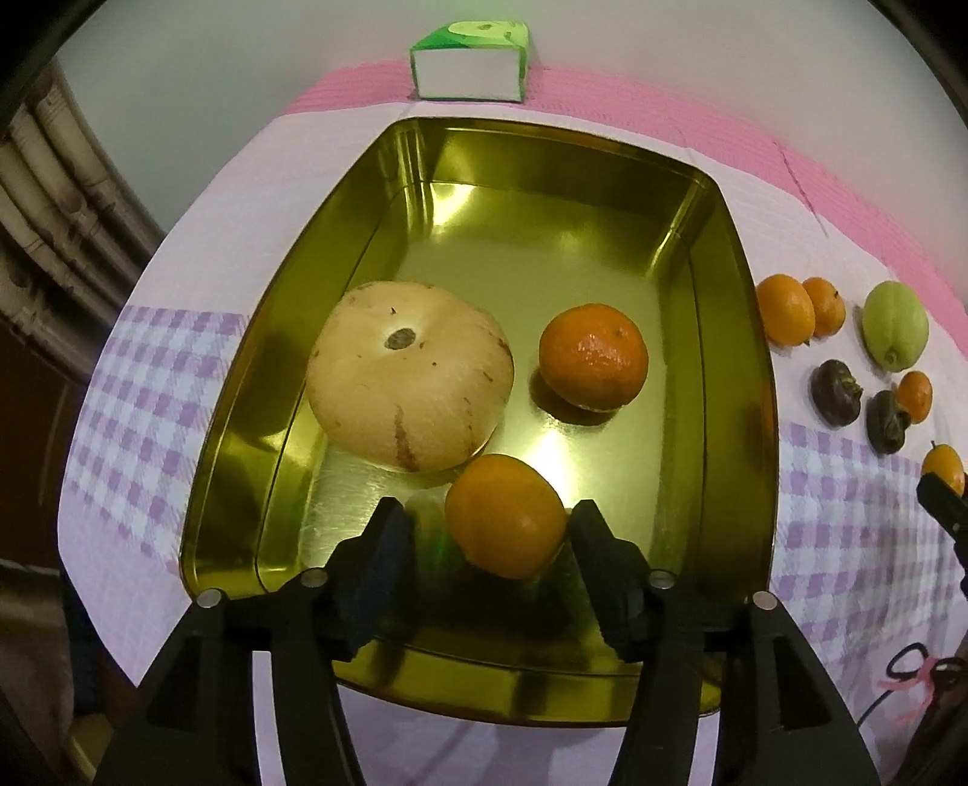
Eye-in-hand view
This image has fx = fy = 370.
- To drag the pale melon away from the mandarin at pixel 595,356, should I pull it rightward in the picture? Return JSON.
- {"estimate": "no"}
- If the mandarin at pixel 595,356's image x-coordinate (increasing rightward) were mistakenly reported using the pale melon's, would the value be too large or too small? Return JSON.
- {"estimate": "too small"}
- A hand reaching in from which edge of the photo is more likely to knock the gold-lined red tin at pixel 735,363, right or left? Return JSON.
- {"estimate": "right"}
